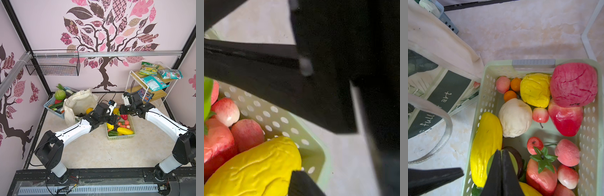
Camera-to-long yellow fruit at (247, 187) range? roughly 8.4 in
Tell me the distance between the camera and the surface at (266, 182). roughly 8.9 in
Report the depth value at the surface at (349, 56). roughly 3.0 in
